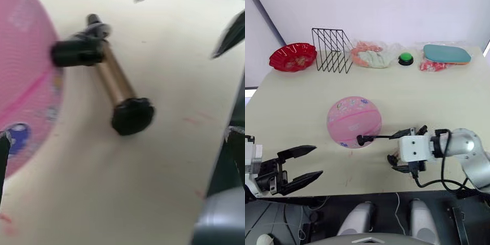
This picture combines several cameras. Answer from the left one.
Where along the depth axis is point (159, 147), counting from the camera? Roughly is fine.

13 inches.

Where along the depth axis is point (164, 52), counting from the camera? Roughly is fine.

18 inches.

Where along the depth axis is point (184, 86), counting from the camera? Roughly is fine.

17 inches.

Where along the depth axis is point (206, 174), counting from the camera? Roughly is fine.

13 inches.

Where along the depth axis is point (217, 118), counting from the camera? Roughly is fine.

15 inches.

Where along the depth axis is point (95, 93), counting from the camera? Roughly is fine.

15 inches.

